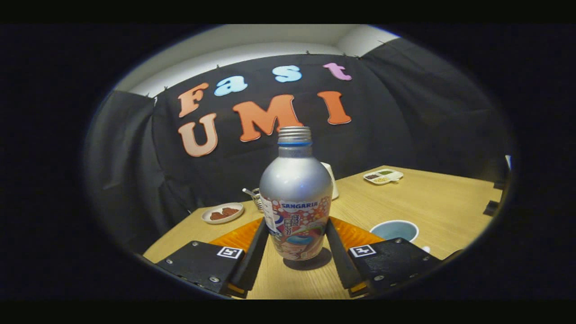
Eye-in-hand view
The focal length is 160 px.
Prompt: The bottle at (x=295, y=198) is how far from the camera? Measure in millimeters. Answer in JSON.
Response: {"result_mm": 102}

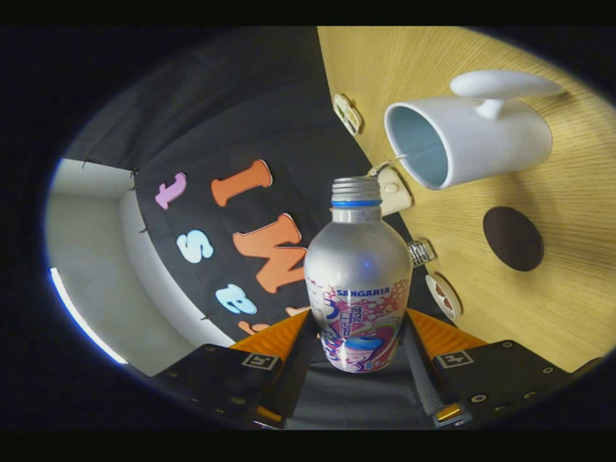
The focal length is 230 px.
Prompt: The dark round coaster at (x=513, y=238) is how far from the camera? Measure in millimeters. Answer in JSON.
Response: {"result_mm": 147}

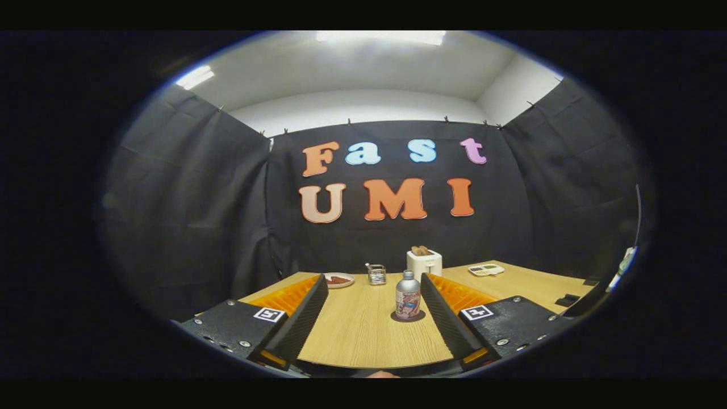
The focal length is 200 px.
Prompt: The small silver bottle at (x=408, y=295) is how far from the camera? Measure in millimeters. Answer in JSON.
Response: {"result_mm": 355}

